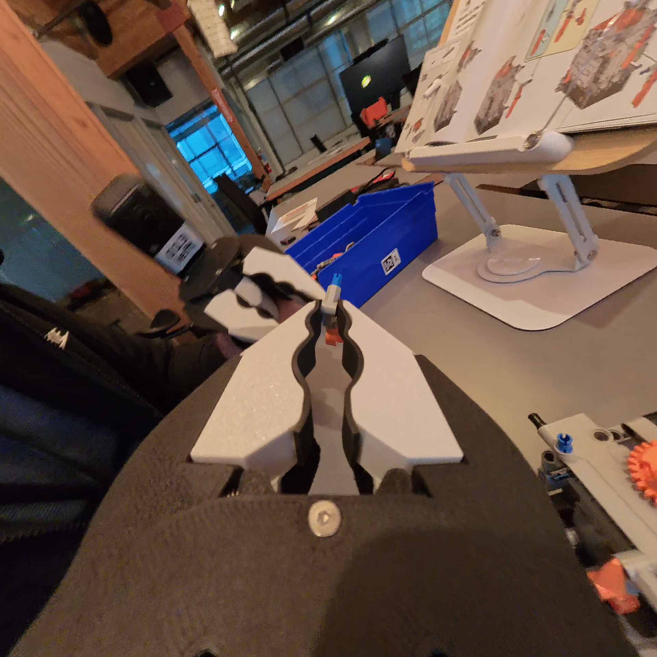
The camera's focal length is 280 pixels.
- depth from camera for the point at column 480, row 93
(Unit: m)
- The depth is 0.266 meters.
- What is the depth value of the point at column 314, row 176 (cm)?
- The point at column 314, row 176 sits about 193.8 centimeters away.
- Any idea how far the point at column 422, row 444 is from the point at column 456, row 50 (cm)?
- Around 47.2 centimeters.
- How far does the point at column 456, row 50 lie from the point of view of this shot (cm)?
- Around 33.5 centimeters.
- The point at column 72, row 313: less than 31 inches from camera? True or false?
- True.
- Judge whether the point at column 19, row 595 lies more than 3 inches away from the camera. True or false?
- True.
